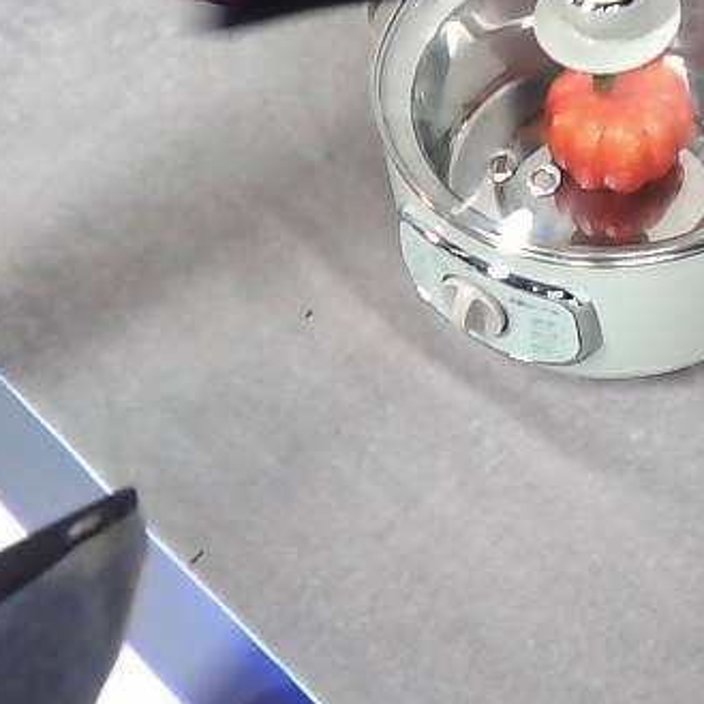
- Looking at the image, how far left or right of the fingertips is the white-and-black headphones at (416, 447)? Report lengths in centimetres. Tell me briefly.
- I can't tell, because I don't see any white-and-black headphones.
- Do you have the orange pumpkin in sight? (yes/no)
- yes
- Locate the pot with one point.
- (662, 311)
